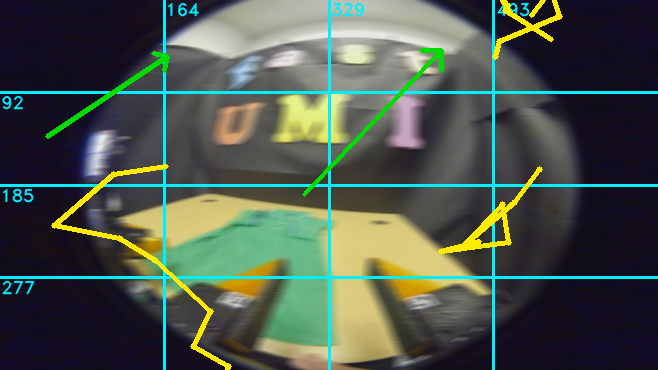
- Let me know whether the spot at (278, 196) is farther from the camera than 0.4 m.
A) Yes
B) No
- A)
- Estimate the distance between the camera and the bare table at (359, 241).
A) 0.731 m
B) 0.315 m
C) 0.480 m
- C)
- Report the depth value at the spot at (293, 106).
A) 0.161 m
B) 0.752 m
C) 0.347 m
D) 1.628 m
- B)
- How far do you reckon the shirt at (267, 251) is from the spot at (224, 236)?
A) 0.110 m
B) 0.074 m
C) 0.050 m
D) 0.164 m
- D)
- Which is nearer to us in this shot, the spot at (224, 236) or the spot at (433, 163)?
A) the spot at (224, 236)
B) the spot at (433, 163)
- A)
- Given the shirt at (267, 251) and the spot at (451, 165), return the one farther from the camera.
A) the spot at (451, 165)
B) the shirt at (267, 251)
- A)
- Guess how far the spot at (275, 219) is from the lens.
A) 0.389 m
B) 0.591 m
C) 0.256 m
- B)
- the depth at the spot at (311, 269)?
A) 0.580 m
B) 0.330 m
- B)
